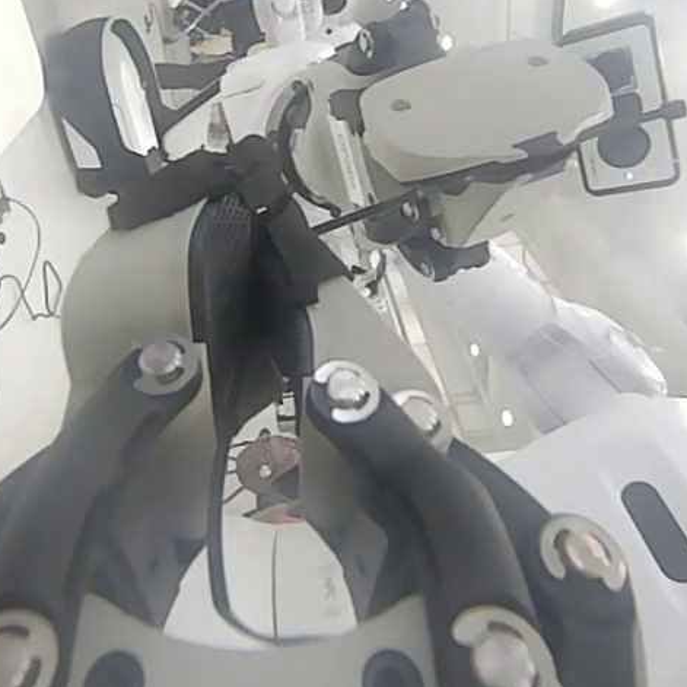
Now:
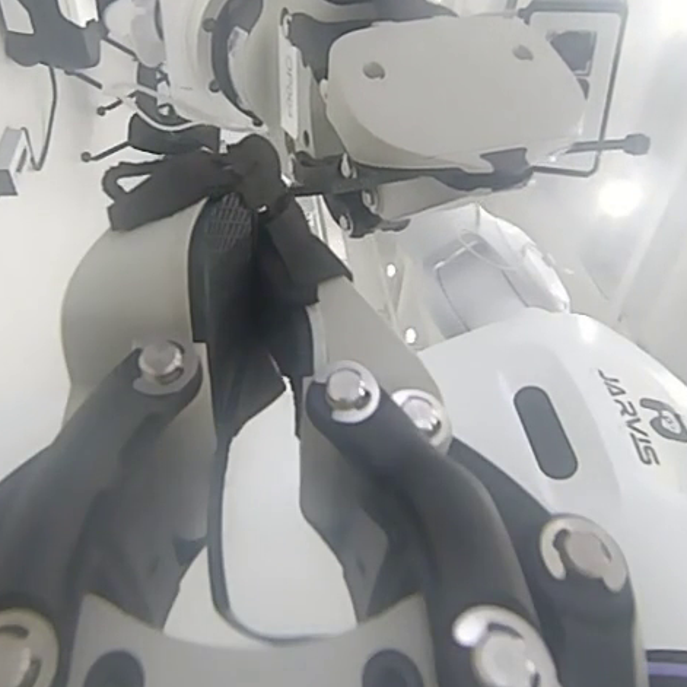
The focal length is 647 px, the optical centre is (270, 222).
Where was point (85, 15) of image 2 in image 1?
[146, 144]
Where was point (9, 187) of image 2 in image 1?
hidden
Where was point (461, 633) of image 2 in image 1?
on the gripper
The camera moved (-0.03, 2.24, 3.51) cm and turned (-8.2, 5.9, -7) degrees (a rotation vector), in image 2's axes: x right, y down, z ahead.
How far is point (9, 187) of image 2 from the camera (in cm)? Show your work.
Match in image 1: hidden, so can't triangulate
Depth: about 246.2 cm
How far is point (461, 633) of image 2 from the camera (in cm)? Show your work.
Match in image 1: it moves with the camera, so can't triangulate
Depth: about 6.1 cm
